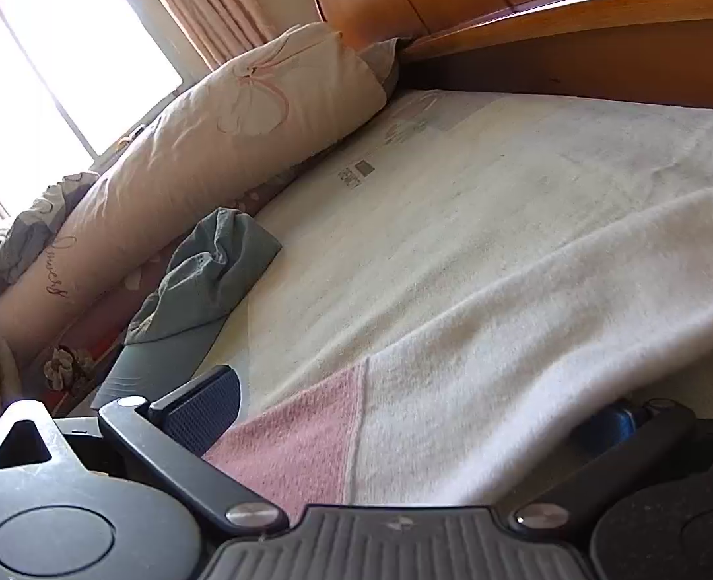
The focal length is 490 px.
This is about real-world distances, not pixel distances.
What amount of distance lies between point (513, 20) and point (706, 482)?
0.39 metres

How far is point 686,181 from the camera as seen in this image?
0.554ft

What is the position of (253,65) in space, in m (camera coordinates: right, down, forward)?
(-0.160, -0.330, 0.671)

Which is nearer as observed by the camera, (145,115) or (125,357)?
(125,357)

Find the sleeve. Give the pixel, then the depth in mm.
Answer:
(549,281), 180 mm

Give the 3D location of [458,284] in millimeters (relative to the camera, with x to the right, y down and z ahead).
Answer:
(49, -3, 234)

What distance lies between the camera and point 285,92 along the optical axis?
630 millimetres

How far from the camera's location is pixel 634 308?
0.466 feet

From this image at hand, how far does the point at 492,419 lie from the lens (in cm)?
15.3

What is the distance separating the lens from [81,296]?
0.68 metres

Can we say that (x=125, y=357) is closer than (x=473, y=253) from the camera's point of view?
No

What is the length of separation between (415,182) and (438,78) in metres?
0.32

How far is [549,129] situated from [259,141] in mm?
428

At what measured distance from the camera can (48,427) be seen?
0.08 meters

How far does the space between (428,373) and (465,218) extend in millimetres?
123

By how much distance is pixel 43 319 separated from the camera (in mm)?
673

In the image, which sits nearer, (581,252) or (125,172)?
(581,252)

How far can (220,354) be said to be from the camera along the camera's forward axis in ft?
1.25
